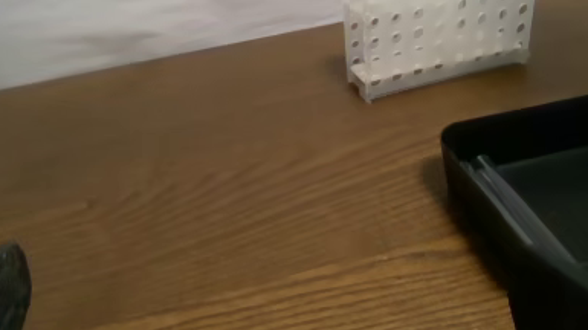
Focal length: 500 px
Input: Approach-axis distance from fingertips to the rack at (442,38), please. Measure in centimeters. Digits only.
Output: 37.9
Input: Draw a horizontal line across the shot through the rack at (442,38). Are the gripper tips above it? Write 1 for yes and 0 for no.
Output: 0
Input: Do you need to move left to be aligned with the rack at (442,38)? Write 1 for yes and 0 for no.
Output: 0
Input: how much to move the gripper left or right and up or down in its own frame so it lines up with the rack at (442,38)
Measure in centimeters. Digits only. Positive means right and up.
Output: [14.2, -8.9]
